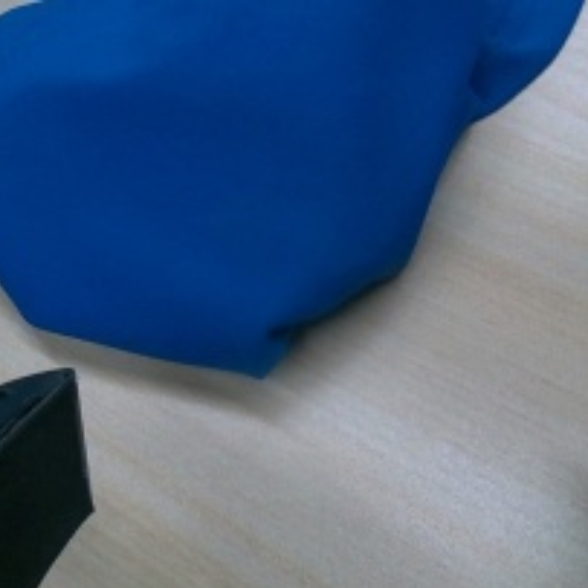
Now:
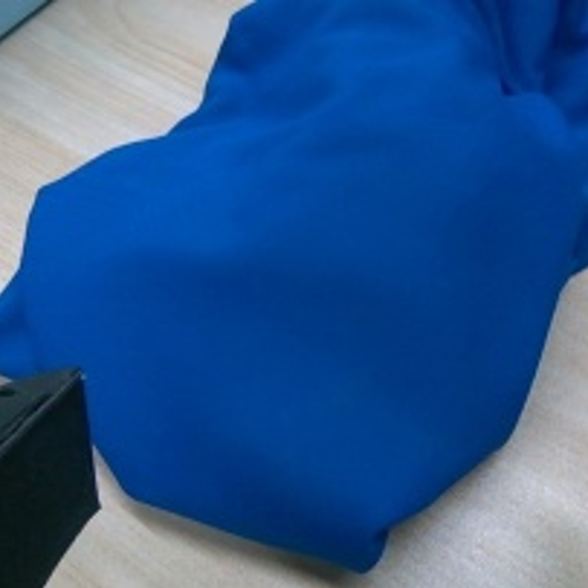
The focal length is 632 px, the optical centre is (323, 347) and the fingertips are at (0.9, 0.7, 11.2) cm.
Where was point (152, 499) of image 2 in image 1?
[51, 323]
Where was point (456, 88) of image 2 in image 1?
out of view
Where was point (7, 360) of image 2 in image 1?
out of view
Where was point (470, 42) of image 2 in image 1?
out of view
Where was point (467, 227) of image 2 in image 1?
[361, 43]
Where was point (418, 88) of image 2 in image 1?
out of view
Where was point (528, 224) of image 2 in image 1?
[423, 43]
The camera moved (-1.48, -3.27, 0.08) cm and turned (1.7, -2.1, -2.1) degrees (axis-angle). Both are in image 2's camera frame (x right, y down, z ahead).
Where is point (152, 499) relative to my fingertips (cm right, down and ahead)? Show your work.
Match in image 1: (51, 323)
Lens distortion: small
With the camera's turn undone = (51, 323) rotated by (-1.7, 2.1, 2.1) degrees = (79, 333)
Shift in y = 333 - 499 = -166 px
Pixels from centre = 333 - 347 = -14 px
Depth = (focal length × move down - pixels from centre × move ahead) / shift = (632 × (-3.27) - (-14) × 0.08) / (-166) = (-2066.64 - (-1.12)) / (-166) = -2065.52 / (-166) = 12.4 cm
Right of the camera = (x - centre x) × depth / focal length = (152 - 323) × 12.4 / 632 = -3.4 cm
Down from the camera = (y - centre y) × depth / focal length = (499 - 347) × 12.4 / 632 = 3.0 cm
From the fingertips = (right, down, depth) - fingertips = (-3.4, 3.0, 12.4) - (0.9, 0.7, 11.2) = (-4.3, 2.3, 1.2) cm
Would closing now pinch that exact spot? no
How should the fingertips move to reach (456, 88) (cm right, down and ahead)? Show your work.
Match in image 1: out of view, so can't triangulate
Depth ≈ 13.4 cm
Right of the camera = (x - centre x) × depth / focal length = (456 - 323) × 13.4 / 632 = 2.8 cm
Down from the camera = (y - centre y) × depth / focal length = (88 - 347) × 13.4 / 632 = -5.5 cm
From the fingertips = (right, down, depth) - fingertips = (2.8, -5.5, 13.4) - (0.9, 0.7, 11.2) = (1.9, -6.2, 2.2) cm
Would closing now pinch that exact spot? no
